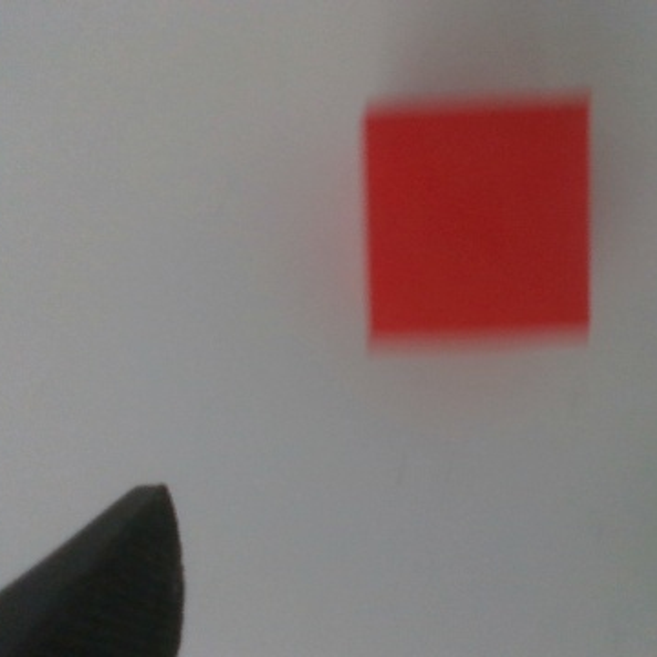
Prompt: Tell me how to nudge the arm so it's aiming right at the red cube. Answer in millimetres. Answer in JSON. Count right and down as positive.
Response: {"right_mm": 10, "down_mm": -38}

Prompt: How far is the red cube beyond where the jaws currently end, along the gripper axis in millimetres? Answer in JSON.
Response: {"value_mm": 79}

